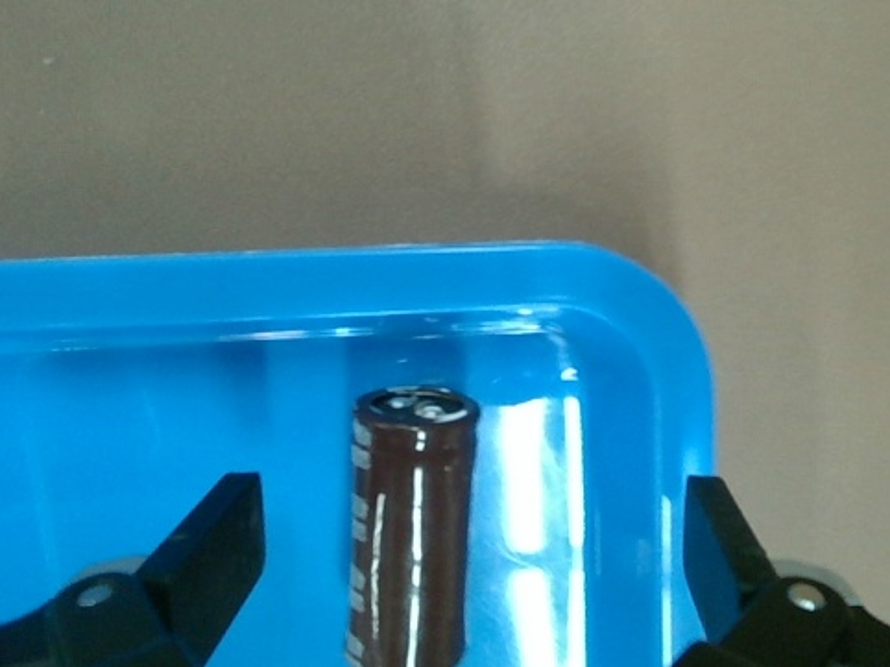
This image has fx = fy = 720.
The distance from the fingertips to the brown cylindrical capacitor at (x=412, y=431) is 1.1 inches.
